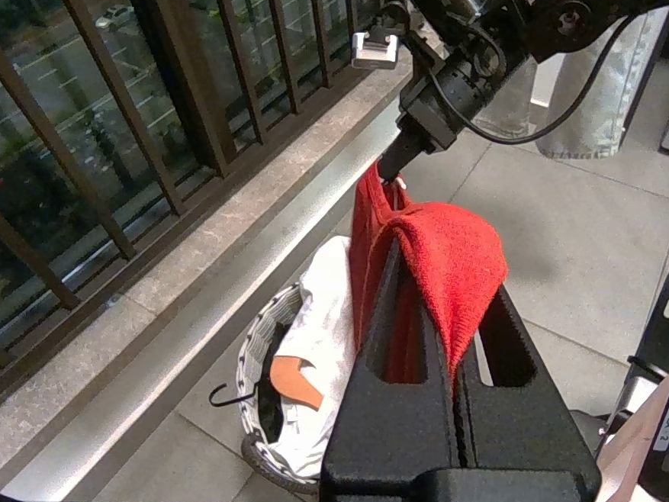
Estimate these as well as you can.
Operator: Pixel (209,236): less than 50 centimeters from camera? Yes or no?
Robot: No
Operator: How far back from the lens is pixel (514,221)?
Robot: Approx. 137.0 centimeters
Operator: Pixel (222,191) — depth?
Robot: Approx. 109.8 centimeters
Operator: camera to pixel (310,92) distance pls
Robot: Approx. 124.5 centimeters
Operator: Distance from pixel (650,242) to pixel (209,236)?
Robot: Approx. 113.2 centimeters
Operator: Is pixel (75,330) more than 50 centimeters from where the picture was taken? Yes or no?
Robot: Yes
